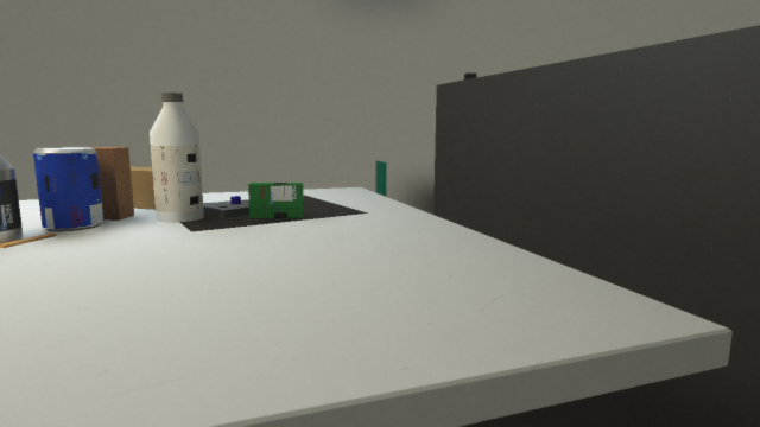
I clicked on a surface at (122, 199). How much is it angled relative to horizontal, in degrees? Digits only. 89
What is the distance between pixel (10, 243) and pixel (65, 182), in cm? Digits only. 10.7
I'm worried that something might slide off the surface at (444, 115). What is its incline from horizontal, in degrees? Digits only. 90
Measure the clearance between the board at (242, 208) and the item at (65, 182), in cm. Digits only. 14.1
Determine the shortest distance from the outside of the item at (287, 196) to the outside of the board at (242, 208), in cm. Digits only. 2.0
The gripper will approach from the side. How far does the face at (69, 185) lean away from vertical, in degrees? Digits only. 0
